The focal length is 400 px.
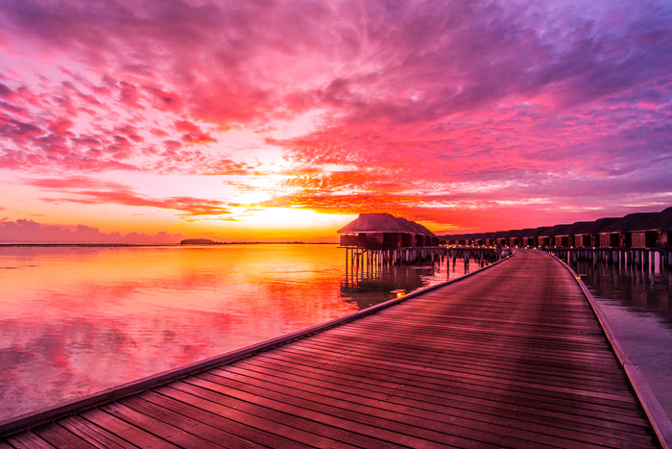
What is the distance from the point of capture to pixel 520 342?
25.2 ft

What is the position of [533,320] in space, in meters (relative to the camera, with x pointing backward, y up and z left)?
(-9.80, -2.33, -4.68)

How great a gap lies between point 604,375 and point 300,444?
15.2 feet

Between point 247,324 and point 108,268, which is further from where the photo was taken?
point 108,268

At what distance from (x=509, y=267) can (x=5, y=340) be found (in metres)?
27.3

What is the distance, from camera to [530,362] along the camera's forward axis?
6.40 m

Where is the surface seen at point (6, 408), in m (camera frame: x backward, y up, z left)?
(-8.35, -4.00, 7.17)

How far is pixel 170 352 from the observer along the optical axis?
1282 centimetres

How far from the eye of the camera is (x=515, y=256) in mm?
45902

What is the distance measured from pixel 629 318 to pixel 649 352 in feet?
20.6

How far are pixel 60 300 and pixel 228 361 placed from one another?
23.4 meters

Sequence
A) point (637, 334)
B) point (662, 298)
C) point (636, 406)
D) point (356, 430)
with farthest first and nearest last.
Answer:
point (662, 298), point (637, 334), point (636, 406), point (356, 430)

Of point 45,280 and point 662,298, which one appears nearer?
point 662,298

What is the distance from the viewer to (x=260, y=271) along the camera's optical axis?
5076 centimetres

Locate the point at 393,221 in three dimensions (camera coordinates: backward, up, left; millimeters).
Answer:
(-52786, 190, -7270)

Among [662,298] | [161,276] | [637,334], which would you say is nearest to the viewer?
[637,334]

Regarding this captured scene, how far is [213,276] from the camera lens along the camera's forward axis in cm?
4221

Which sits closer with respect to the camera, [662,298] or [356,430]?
[356,430]

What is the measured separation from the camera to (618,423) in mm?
4253

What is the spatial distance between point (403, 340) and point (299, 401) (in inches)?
135

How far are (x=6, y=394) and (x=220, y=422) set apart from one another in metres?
8.47

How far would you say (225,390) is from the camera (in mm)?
4999

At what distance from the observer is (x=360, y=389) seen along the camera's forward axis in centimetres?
512
